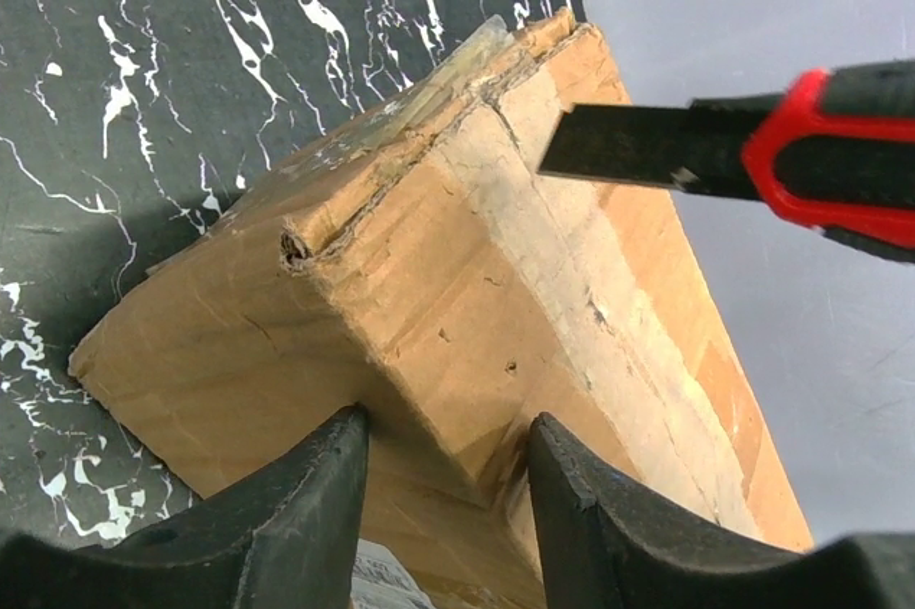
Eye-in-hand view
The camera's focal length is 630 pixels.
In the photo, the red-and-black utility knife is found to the right of the gripper.
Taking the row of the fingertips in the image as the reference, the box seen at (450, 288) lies above it.
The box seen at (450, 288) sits 3 cm from the gripper's fingertips.
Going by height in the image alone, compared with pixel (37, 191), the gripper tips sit lower.
